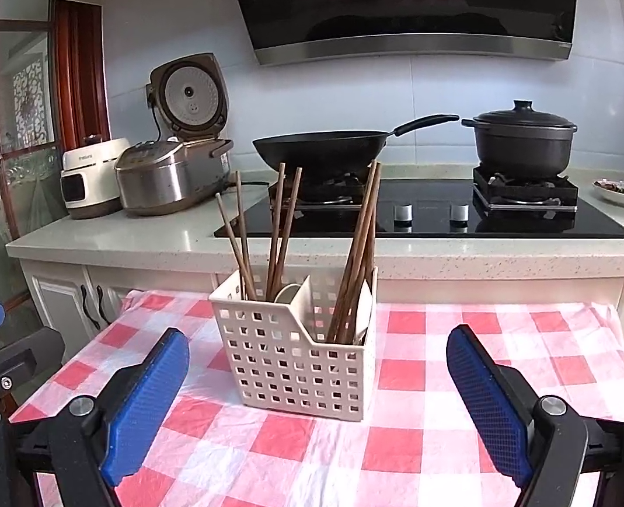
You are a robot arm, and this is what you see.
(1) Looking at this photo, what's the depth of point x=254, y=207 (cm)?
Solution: 80.6 cm
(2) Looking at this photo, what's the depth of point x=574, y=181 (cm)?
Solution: 83.8 cm
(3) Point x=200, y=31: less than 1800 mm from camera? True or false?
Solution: True
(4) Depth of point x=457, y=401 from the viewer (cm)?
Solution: 35.2 cm
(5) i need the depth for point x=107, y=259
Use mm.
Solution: 681 mm
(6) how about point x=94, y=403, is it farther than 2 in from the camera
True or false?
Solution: True
